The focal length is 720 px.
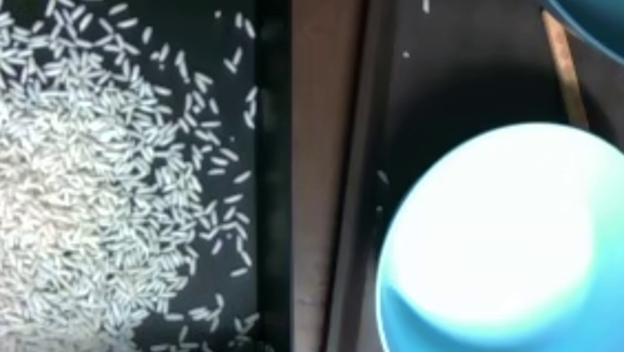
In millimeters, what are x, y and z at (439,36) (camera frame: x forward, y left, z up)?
(290, -52, 57)

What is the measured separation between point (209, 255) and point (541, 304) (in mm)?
140

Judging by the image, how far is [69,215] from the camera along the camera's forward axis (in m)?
0.280

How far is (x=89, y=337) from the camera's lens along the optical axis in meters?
0.286

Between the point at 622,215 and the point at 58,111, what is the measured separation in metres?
0.217

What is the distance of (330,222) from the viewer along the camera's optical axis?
295mm

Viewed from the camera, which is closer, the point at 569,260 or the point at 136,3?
the point at 136,3

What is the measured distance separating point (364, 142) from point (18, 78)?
0.124 meters

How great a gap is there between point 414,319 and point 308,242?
5.4 centimetres

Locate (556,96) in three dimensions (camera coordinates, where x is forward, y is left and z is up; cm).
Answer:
(29.9, -10.6, 3.4)

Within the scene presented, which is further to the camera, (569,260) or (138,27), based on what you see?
(569,260)

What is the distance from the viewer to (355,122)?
28.8 cm

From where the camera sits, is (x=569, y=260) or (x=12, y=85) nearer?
(x=12, y=85)

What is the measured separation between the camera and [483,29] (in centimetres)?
29.2

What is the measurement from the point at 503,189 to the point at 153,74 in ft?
0.472

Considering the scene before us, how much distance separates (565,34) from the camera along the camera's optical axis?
0.968 ft

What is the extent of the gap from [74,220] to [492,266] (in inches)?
6.37

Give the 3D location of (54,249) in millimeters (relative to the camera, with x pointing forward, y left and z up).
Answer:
(281, 88, -25)

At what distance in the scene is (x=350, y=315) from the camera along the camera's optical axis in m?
0.298

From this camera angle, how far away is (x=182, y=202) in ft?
0.938

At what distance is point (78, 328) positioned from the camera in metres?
0.285
